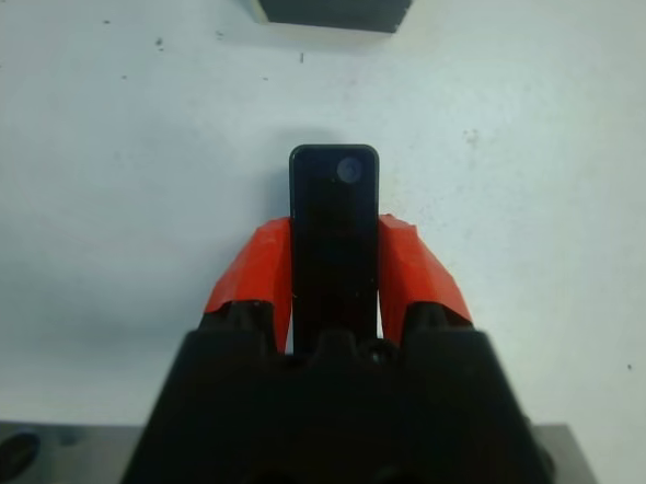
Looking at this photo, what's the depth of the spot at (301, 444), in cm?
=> 4.4 centimetres
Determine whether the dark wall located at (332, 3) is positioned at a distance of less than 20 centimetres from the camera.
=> Yes
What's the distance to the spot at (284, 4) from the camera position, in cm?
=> 10.0 centimetres
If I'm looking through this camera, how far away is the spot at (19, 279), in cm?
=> 11.4 centimetres
